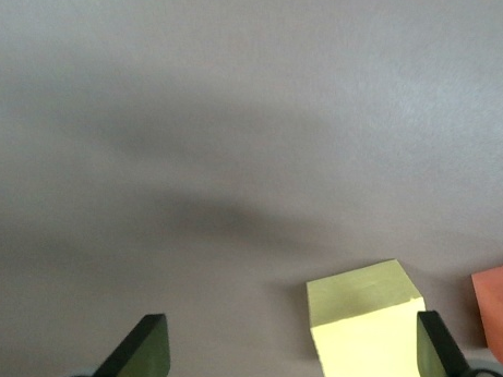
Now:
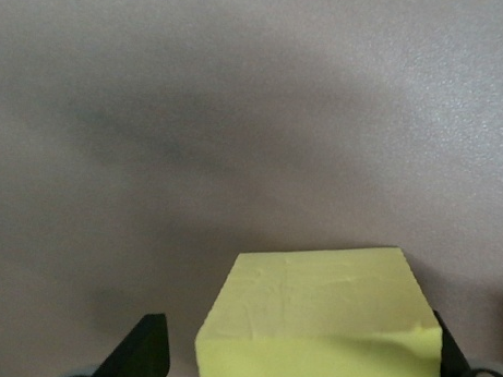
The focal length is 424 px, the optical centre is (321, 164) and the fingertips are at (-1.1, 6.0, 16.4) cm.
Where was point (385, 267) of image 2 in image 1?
[390, 271]
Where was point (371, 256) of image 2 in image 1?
[381, 267]
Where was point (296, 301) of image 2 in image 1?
[348, 301]
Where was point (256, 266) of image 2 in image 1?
[320, 287]
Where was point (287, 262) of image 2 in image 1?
[336, 281]
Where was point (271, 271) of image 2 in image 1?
[330, 288]
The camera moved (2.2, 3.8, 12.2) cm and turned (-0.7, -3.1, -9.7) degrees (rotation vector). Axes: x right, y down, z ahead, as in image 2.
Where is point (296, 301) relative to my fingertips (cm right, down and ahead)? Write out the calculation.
Match in image 1: (348, 301)
Lens distortion: small
Corrected for the turn = (348, 301) rotated by (0.7, 3.1, 9.7) degrees = (348, 300)
Parallax in x = 348 - 296 = 52 px
Pixels from centre = 348 - 321 = 27 px
Depth = (focal length * move right - pixels from centre * move ahead) / parallax = (424 * 2.2 - 27 * 12.2) / 52 = (932.8 - 329.4) / 52 = 603.4 / 52 = 11.6 cm
Right of the camera = (x - centre x) * depth / focal length = (296 - 321) * 11.6 / 424 = -0.7 cm
Down from the camera = (y - centre y) * depth / focal length = (301 - 164) * 11.6 / 424 = 3.7 cm
Offset = (right, down, depth) - fingertips = (-0.7, 3.7, 11.6) - (-1.1, 6.0, 16.4) = (0.4, -2.3, -4.8) cm
If I closed now, would that point be between the fingertips? no
